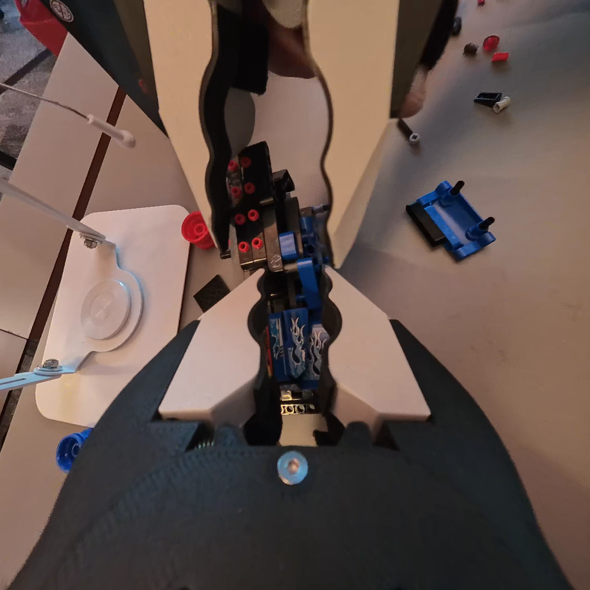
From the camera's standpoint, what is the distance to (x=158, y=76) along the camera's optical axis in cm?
9.1

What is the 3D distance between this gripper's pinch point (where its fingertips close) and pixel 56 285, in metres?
0.316

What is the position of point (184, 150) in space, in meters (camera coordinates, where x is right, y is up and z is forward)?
(-0.046, 0.061, 0.104)

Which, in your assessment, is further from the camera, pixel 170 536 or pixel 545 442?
pixel 545 442

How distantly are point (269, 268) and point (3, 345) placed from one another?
38.1 cm

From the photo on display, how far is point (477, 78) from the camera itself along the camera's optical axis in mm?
203

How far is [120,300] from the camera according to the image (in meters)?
0.246

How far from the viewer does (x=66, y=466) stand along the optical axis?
0.719 ft

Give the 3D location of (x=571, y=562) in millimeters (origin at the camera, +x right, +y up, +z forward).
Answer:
(154, -149, 138)

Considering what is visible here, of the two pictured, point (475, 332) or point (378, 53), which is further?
point (475, 332)

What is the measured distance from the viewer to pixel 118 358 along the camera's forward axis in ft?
0.801

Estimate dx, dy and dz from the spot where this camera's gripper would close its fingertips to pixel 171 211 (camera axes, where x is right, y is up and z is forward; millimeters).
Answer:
(-130, 73, 110)

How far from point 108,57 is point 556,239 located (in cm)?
34.6

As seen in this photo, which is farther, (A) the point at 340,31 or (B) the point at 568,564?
(B) the point at 568,564

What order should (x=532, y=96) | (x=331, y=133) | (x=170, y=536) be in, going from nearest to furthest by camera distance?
(x=170, y=536)
(x=331, y=133)
(x=532, y=96)

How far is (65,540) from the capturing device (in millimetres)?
43

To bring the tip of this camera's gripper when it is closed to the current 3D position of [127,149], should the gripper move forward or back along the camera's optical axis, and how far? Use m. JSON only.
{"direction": "forward", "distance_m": 0.151}

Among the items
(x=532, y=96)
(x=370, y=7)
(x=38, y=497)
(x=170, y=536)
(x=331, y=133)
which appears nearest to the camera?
(x=170, y=536)

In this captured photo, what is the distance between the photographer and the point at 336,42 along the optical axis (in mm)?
73

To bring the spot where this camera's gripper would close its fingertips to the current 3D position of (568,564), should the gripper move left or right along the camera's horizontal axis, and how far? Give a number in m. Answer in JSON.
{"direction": "right", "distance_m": 0.153}

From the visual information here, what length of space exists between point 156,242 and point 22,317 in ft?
0.670

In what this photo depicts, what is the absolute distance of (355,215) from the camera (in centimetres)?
10.4

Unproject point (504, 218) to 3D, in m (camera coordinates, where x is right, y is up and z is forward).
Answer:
(0.152, 0.056, 0.179)

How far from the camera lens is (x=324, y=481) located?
0.047 m

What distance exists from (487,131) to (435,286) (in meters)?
0.131

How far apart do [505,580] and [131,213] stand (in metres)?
0.348

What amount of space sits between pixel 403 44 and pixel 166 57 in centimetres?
7.9
